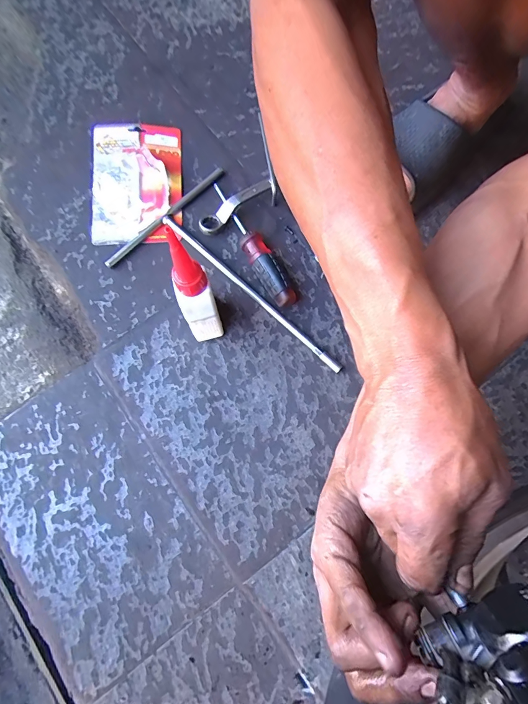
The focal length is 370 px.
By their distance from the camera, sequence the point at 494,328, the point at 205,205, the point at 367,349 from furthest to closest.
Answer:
the point at 205,205 → the point at 494,328 → the point at 367,349

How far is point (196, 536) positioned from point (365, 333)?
301mm

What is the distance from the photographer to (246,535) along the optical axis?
1.284ft

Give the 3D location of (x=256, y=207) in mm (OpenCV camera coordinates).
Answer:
(-9, -187, 474)

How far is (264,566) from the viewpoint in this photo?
385mm

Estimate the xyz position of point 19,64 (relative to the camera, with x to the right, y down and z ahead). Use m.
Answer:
(-0.348, -0.409, 0.522)

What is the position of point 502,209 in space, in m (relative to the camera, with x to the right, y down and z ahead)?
(0.167, -0.100, 0.257)

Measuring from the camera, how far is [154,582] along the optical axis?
1.259ft

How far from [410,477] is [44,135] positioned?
0.606 metres

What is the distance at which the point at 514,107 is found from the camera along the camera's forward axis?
51.4 centimetres

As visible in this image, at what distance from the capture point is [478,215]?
0.261m

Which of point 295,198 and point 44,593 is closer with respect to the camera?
point 295,198

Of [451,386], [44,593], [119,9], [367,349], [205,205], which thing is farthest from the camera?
[119,9]

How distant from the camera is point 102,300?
0.447m

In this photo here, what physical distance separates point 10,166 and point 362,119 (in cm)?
50.1

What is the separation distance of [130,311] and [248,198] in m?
0.203

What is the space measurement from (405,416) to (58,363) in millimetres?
404

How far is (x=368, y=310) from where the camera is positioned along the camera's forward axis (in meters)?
0.215

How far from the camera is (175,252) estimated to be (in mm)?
281

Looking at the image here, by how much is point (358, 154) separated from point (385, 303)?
3.26 inches

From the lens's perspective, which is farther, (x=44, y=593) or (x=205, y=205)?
(x=205, y=205)

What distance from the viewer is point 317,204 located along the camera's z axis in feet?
0.712

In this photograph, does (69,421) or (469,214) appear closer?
(469,214)
